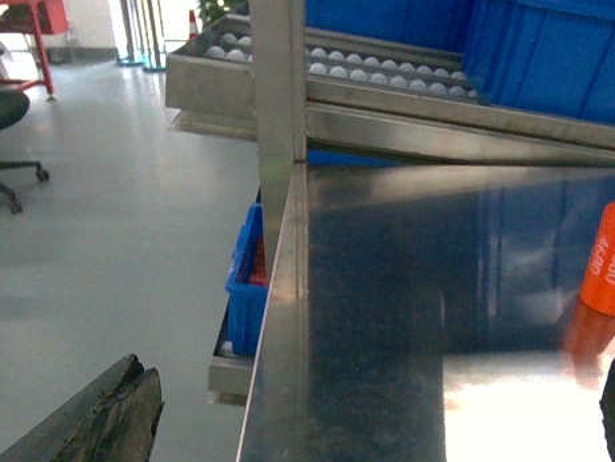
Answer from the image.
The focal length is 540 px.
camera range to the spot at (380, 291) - 0.463m
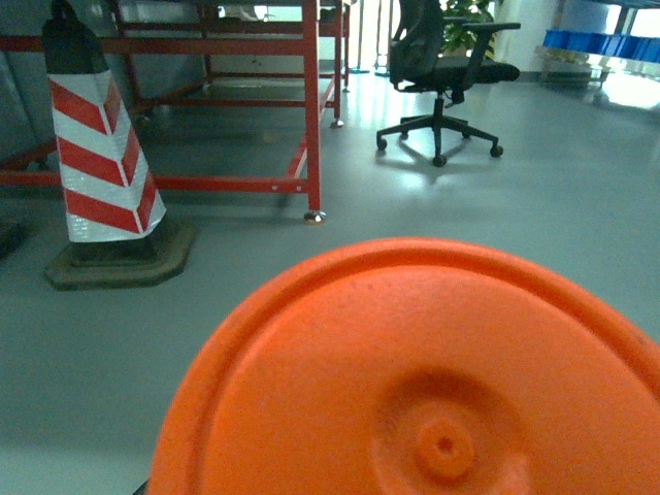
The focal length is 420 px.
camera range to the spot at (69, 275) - 1.094m
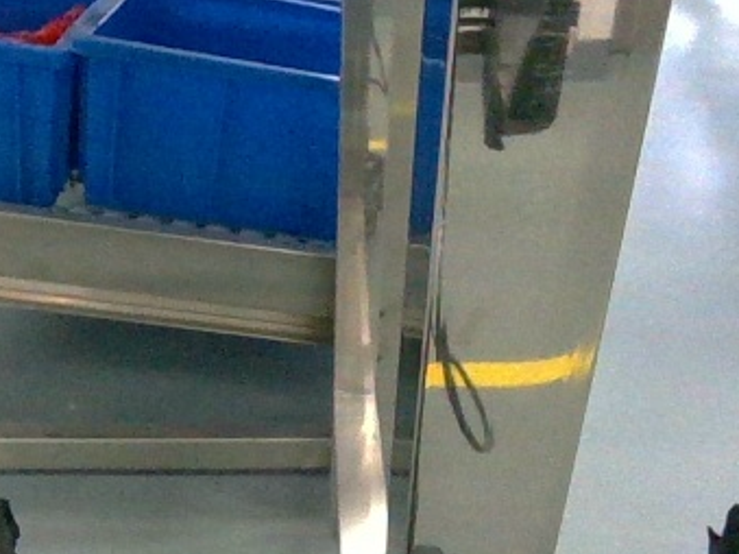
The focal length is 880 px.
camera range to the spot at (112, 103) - 0.819m
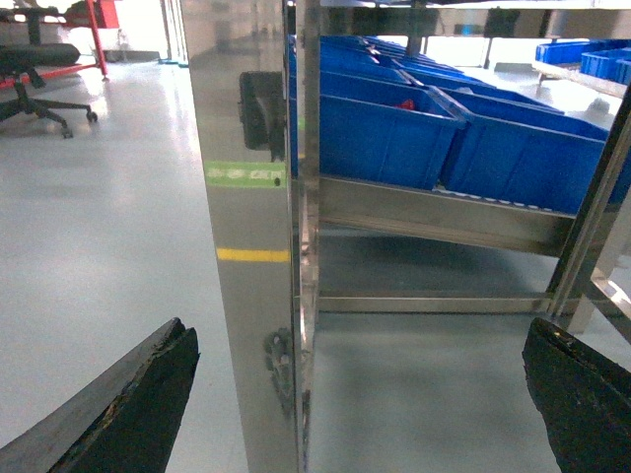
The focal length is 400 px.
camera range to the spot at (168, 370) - 0.085m
